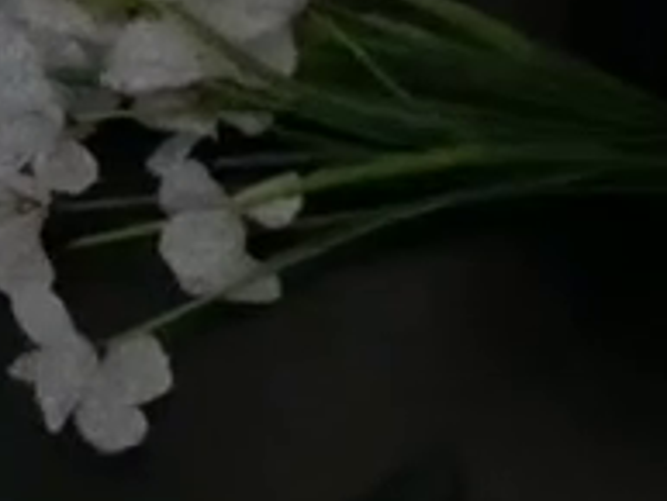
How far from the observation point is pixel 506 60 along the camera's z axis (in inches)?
10.27

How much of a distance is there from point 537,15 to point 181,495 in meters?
0.16

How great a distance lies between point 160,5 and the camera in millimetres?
250

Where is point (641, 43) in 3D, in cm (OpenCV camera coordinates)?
(8.5, -5.7, 30.1)

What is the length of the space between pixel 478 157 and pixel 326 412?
0.07 m

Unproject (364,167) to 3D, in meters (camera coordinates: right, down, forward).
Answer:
(0.008, -0.019, 0.258)

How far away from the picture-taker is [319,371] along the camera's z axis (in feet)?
0.85

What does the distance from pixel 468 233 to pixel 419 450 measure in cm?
5.6

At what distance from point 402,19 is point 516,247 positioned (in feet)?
0.20

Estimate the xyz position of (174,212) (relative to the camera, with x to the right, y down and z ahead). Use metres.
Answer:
(-0.034, -0.008, 0.262)

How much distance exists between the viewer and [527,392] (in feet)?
0.85

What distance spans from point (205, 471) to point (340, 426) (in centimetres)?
3.1

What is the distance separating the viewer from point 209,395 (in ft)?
0.83

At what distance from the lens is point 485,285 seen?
10.58 inches

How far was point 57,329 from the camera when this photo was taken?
248 mm

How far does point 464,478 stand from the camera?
0.817 feet

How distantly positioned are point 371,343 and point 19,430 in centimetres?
7.8

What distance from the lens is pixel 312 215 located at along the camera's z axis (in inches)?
10.47
